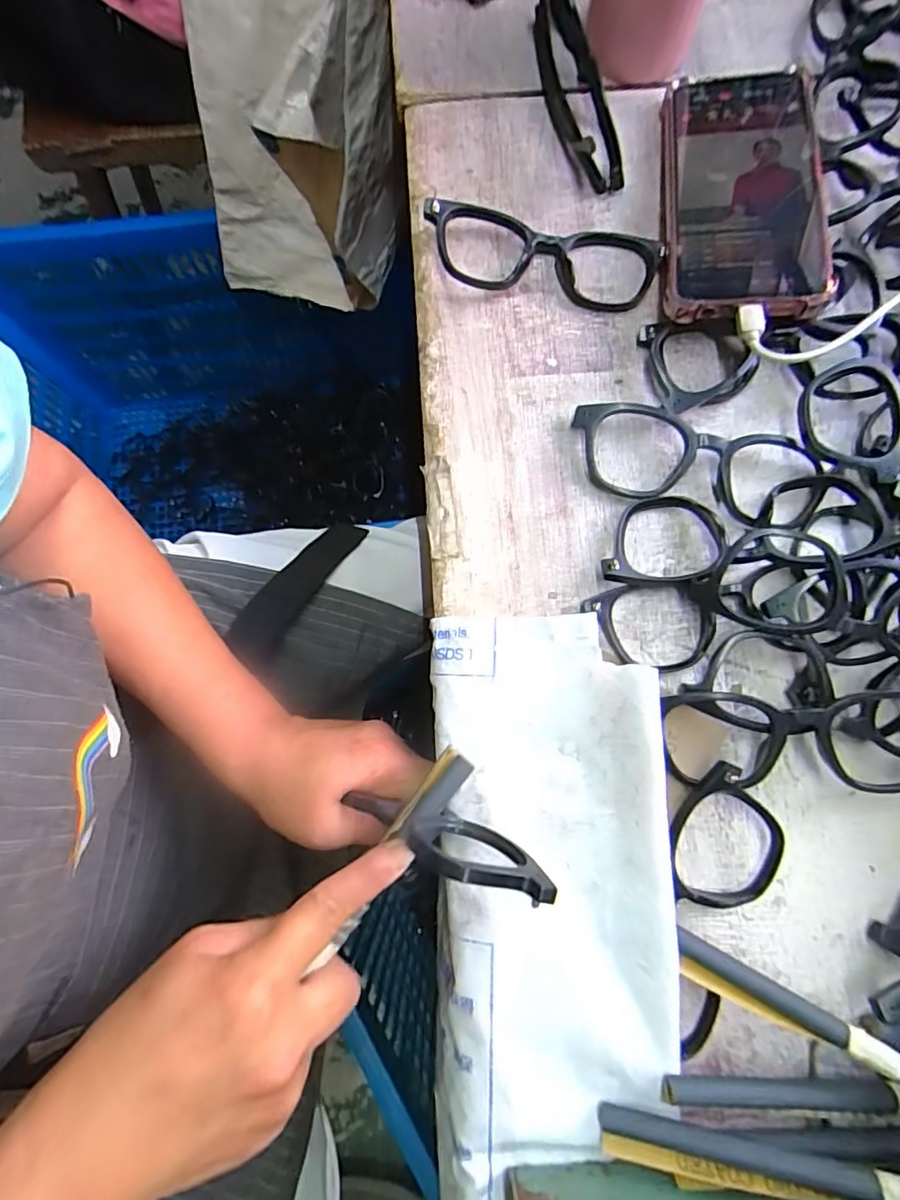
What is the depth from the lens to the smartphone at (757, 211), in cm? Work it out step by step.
Opposite edges: (771, 70), (771, 320)
Physical span across the view: about 13.7 cm
Span in the image = 320 - 70 = 250 px
Focal length: about 550 px
Depth = focal length * physical span / span in the image = 550 * 13.7 / 250 = 30.1 cm
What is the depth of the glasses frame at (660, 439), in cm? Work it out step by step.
Opposite edges: (582, 442), (820, 468)
Physical span across the view: about 12.6 cm
Span in the image = sqrt((820 - 582)^2 + (468 - 442)^2) = 239 px
Depth = focal length * physical span / span in the image = 550 * 12.6 / 239 = 29.0 cm
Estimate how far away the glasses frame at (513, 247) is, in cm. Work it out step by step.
Opposite edges: (422, 216), (662, 264)
Physical span across the view: about 13.6 cm
Span in the image = sqrt((662 - 422)^2 + (264 - 216)^2) = 245 px
Depth = focal length * physical span / span in the image = 550 * 13.6 / 245 = 30.5 cm
